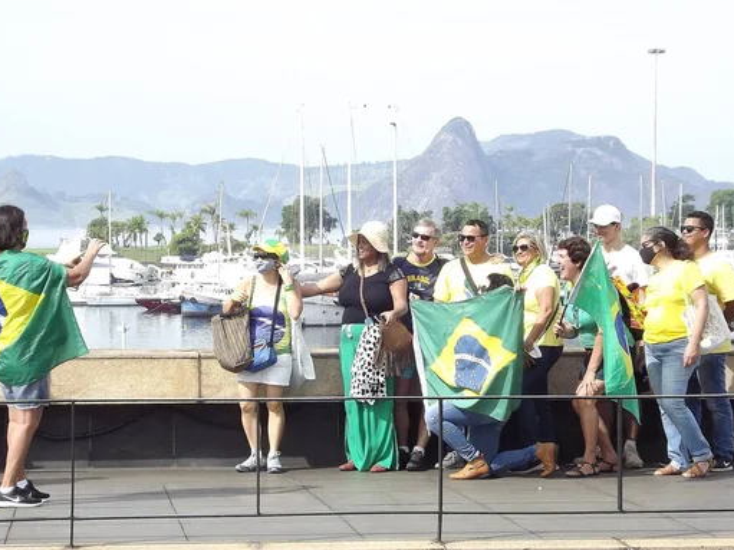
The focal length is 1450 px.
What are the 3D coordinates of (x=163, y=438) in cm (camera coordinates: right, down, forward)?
(-156, 125, 1108)

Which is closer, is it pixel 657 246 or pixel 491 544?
pixel 491 544

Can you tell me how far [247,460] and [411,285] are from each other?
5.96 feet

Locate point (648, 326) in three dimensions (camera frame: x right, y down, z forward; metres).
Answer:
(2.01, 0.37, 10.32)

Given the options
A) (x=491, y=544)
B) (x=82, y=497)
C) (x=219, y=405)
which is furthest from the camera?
(x=219, y=405)

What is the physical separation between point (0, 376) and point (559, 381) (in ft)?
14.9

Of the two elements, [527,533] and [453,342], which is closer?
[527,533]

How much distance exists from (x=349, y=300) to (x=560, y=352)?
5.32 feet

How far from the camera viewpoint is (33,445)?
10.9 metres

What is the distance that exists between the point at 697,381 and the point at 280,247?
324cm

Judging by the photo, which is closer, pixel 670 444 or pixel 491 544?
pixel 491 544

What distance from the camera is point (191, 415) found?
1109 cm

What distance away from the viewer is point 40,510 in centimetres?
878

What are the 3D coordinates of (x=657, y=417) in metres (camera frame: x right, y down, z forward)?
(2.28, 1.12, 11.38)

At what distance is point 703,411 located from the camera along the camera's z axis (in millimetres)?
11162

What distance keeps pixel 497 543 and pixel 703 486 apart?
284 cm

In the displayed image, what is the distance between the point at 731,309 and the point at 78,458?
5016 millimetres

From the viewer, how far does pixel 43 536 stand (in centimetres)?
792

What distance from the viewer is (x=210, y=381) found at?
36.4 feet

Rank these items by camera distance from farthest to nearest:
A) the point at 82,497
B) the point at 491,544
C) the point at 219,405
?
the point at 219,405
the point at 82,497
the point at 491,544

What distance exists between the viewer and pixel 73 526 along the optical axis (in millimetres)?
8174

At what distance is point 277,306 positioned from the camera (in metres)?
10.7

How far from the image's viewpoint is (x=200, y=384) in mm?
11084
